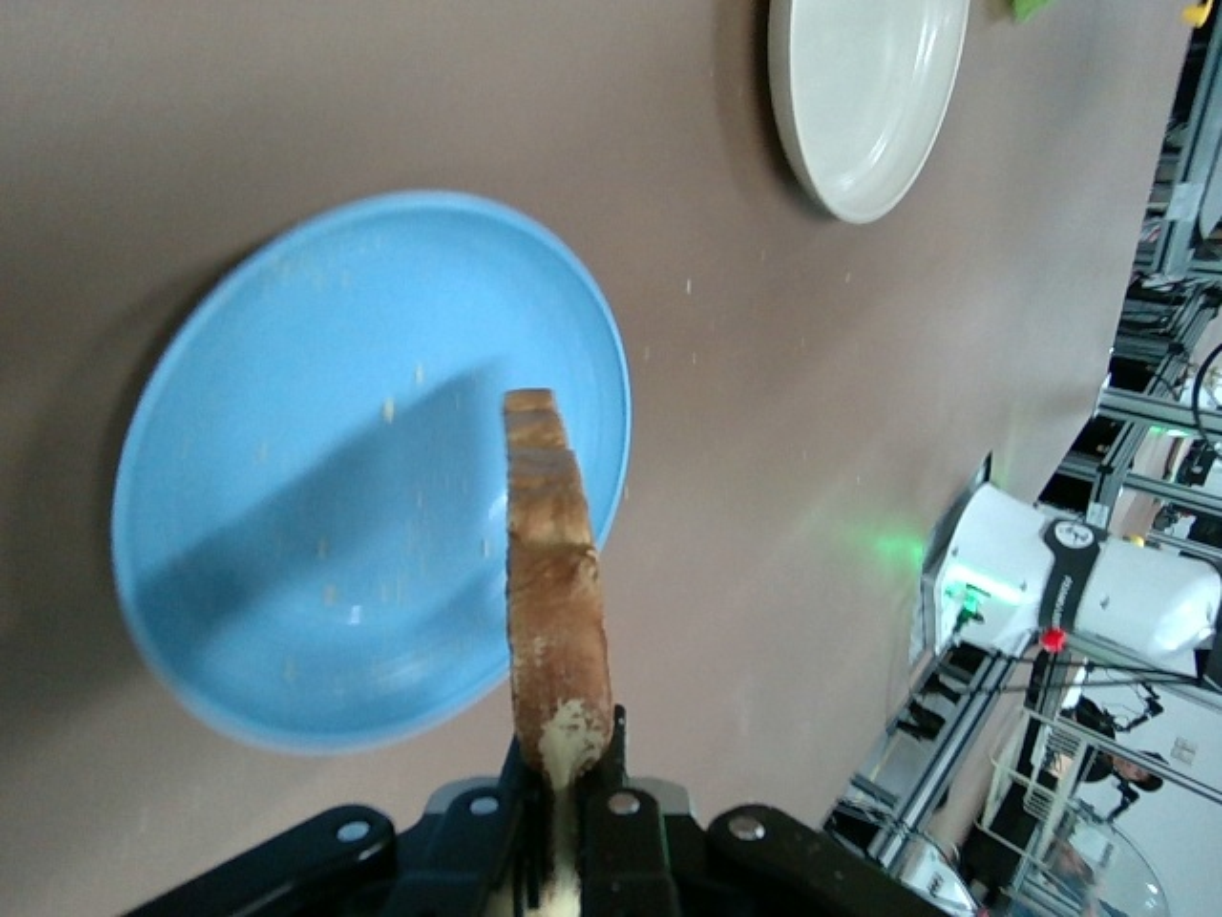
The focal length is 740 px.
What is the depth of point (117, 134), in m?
0.190
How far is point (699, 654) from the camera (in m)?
0.505
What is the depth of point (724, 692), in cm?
55.1
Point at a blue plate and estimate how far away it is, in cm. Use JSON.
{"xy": [308, 526], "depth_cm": 25.4}
